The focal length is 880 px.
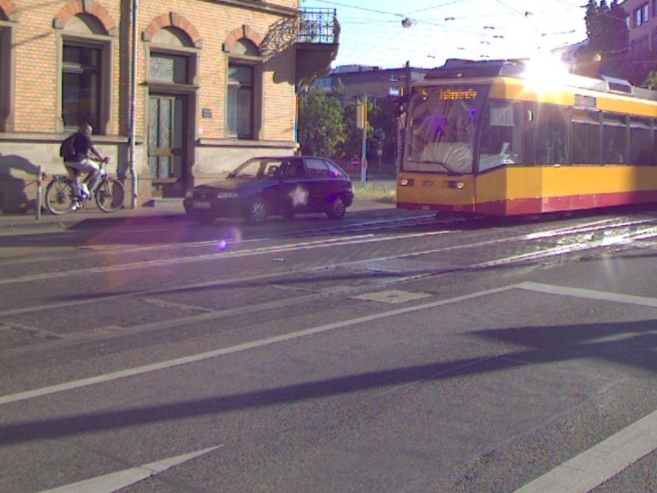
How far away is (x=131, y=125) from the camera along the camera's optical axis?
20.0 meters

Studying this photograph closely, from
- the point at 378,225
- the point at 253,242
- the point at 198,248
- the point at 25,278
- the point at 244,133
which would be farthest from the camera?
the point at 244,133

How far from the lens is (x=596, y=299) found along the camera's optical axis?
332 inches

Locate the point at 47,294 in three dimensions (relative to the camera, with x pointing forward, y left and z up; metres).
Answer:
(8.67, 2.66, -0.41)

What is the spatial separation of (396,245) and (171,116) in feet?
34.5

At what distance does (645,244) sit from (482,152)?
4905 mm

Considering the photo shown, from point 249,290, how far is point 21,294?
83.0 inches

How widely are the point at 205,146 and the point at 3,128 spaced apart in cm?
537

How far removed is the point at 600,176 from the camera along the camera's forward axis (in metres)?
21.0

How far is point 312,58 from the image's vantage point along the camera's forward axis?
24.0 metres

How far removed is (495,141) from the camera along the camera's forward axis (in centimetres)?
2151

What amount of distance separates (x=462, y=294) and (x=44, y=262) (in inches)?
203

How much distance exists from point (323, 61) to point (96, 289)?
18.2m

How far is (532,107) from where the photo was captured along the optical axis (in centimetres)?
1807

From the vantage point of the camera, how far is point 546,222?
55.5 ft

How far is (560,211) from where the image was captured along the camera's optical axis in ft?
66.2

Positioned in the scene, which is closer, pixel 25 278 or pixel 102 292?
pixel 102 292

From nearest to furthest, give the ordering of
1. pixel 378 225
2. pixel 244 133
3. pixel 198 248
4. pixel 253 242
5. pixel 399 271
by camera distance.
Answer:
pixel 399 271 → pixel 198 248 → pixel 253 242 → pixel 378 225 → pixel 244 133

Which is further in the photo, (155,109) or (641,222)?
(155,109)

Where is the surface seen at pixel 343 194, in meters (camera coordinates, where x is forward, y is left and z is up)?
(19.88, -0.36, 1.15)

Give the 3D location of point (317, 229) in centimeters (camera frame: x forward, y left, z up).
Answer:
(1529, 17, 31)

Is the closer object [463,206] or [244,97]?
[463,206]

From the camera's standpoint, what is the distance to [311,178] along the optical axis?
18815 mm
